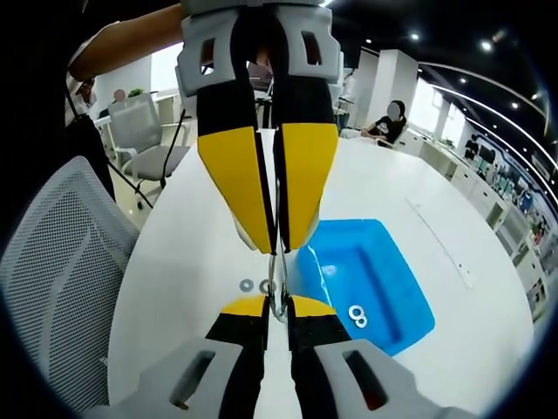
Report the depth value at the container at (384, 263). Say it as you would aloud. Answer: Twenty-one centimetres.
Report the depth value at pixel (331, 207). Say it as you would aloud. Answer: Thirty-three centimetres.
Report the depth value at pixel (342, 332). Say it as you would aloud. Answer: Seven centimetres.
Report the depth value at pixel (372, 257). Say it as you would aloud. Answer: Twenty-three centimetres.
Report the depth value at pixel (315, 348). Say it as you would aloud. Answer: Five centimetres.
